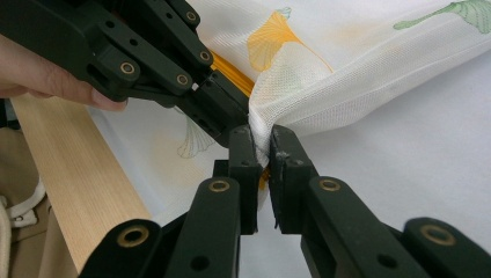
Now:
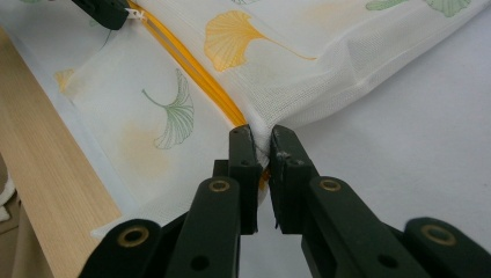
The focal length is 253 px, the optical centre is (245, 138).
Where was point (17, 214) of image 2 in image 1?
[46, 218]
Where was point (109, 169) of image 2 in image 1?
[141, 177]
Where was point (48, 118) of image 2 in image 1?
[79, 124]
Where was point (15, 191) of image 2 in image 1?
[45, 195]
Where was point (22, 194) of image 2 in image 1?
[52, 197]
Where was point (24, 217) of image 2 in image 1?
[54, 221]
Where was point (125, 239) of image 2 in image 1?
on the gripper
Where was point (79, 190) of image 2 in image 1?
[109, 196]
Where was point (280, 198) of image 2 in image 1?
on the gripper
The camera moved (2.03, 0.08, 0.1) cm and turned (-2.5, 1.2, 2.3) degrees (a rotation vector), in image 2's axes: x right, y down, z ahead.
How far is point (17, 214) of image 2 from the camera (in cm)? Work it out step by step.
Match in image 1: (46, 218)
Lens distortion: small
Without the rotation = (46, 218) rotated by (2.5, -1.2, -2.3) degrees = (43, 215)
Parallax in x = 43 - 17 = 26 px
Pixels from centre = 43 - 245 = -202 px
Depth = (focal length · move right - pixels from centre · move ahead) / parallax = (253 · 2.03 - (-202) · 0.1) / 26 = (513.59 - (-20.2)) / 26 = 533.79 / 26 = 20.5 cm
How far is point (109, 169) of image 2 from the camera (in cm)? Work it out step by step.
Match in image 1: (141, 177)
Lens distortion: small
Without the rotation = (141, 177) rotated by (2.5, -1.2, -2.3) degrees = (137, 170)
Parallax in x = 137 - 109 = 28 px
Pixels from centre = 137 - 245 = -108 px
Depth = (focal length · move right - pixels from centre · move ahead) / parallax = (253 · 2.03 - (-108) · 0.1) / 28 = (513.59 - (-10.8)) / 28 = 524.39 / 28 = 18.7 cm
